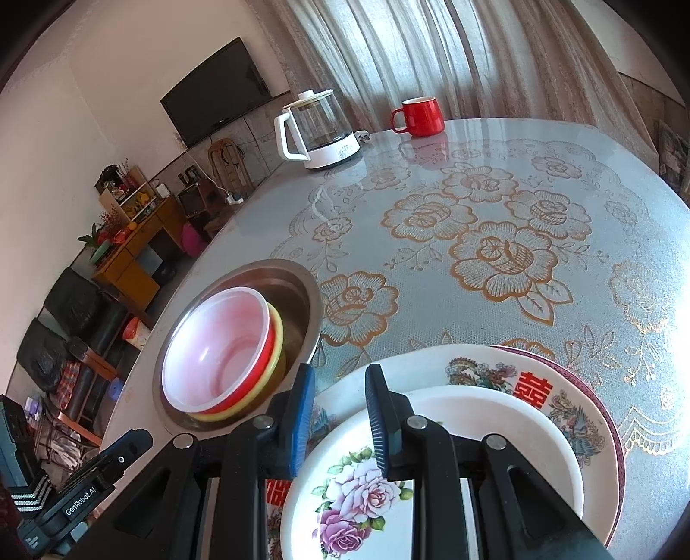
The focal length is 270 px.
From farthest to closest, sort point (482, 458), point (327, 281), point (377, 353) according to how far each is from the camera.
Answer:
point (327, 281), point (377, 353), point (482, 458)

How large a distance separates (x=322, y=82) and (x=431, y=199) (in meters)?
1.623

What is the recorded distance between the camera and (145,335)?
1833 mm

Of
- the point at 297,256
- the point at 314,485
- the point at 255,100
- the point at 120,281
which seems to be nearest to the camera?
the point at 314,485

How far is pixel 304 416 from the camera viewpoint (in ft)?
0.284

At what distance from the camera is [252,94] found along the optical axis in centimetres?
143.1

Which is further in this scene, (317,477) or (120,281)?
(120,281)

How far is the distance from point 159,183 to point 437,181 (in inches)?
119.63

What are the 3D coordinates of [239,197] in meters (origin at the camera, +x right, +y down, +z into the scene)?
(-0.816, -0.855, 1.965)

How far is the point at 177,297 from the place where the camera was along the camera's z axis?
395 mm

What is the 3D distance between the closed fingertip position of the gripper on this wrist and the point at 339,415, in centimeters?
3.0

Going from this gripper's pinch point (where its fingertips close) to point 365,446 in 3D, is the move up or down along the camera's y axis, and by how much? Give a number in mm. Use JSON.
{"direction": "down", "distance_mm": 45}

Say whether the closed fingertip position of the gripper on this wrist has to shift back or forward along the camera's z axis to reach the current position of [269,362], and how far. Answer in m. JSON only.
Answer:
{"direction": "forward", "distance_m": 0.043}

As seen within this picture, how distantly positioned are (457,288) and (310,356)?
0.454ft

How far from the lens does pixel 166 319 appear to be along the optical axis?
36.5cm

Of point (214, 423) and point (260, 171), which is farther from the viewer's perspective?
point (260, 171)

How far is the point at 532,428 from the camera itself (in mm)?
93

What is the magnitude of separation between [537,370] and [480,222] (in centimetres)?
19.9

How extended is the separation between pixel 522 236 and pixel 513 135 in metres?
0.369

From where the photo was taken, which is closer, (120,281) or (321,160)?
(321,160)

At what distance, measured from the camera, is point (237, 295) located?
218 millimetres

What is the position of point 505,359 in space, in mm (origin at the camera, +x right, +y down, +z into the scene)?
(89, 31, 119)

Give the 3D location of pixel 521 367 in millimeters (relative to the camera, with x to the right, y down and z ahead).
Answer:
(96, 35, 113)

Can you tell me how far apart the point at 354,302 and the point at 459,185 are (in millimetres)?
236

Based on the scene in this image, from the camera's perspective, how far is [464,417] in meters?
0.120

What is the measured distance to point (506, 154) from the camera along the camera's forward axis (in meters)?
0.338

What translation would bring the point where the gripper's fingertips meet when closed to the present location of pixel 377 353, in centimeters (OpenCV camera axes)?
(2.9, 0.4, 7.1)
